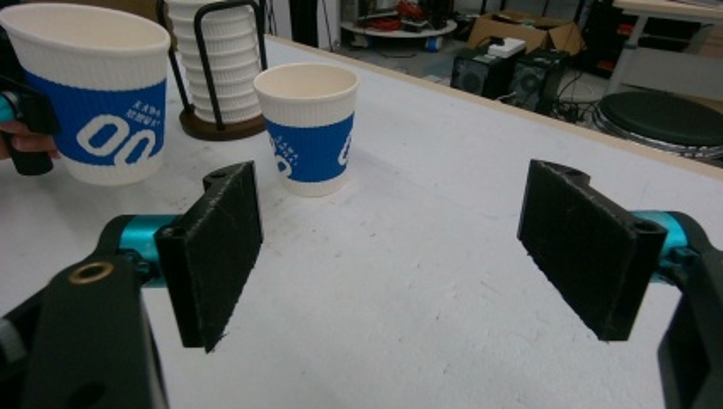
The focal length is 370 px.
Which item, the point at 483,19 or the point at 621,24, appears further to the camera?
the point at 483,19

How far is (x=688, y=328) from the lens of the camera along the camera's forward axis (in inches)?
2.61

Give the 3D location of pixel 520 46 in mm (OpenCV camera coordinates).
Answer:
(744, -734, 1706)

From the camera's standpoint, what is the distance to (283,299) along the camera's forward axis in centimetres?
23.1

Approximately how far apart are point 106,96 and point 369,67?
0.45 metres

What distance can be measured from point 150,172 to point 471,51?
5.652 feet

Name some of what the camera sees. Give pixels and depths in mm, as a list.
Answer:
- held cup [99,94]: 200 mm
- standing cup [309,128]: 267 mm

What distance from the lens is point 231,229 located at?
0.299ft

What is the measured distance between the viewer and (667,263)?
0.248 feet

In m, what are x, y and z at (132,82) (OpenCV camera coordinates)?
(-0.128, -0.069, 0.206)

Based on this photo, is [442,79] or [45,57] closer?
[45,57]

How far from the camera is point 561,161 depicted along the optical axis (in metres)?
0.36

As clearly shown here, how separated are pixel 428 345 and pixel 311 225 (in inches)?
4.95

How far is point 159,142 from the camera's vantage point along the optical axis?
0.25 metres

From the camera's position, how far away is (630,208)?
0.31m

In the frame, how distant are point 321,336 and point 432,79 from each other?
2.59 m

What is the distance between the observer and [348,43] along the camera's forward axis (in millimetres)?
3200
